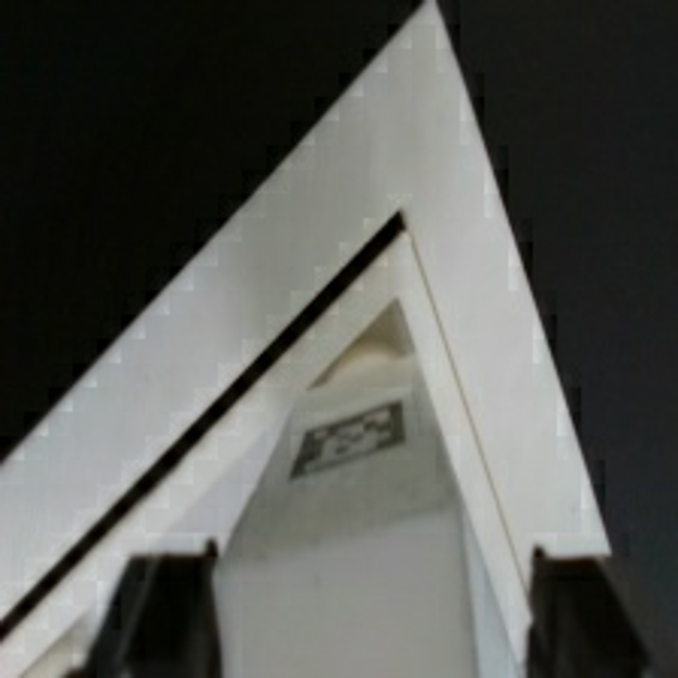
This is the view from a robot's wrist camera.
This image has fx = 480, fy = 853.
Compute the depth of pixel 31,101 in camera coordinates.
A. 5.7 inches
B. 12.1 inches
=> A. 5.7 inches
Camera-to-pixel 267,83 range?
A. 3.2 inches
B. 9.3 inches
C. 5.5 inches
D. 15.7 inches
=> C. 5.5 inches
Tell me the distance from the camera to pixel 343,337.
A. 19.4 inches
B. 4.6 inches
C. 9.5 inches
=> B. 4.6 inches
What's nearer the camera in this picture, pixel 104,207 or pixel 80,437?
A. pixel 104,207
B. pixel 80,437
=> B. pixel 80,437
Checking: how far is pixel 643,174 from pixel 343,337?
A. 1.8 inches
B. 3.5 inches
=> B. 3.5 inches
